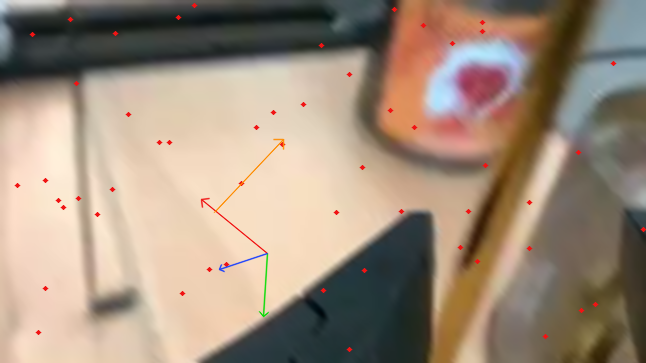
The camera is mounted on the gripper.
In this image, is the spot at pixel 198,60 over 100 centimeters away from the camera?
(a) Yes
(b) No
b
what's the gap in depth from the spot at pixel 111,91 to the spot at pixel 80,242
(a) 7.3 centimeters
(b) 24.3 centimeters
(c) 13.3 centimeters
c
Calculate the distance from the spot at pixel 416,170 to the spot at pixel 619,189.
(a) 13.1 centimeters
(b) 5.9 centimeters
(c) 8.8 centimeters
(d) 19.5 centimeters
a
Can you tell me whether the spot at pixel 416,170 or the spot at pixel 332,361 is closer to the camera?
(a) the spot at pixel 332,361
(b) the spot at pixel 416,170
a
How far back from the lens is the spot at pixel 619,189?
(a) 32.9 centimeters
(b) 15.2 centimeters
b
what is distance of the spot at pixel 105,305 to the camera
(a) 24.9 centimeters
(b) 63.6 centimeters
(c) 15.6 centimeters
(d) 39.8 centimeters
d
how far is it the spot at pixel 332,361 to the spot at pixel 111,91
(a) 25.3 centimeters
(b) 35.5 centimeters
a
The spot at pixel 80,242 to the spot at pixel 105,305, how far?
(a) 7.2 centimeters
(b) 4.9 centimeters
b
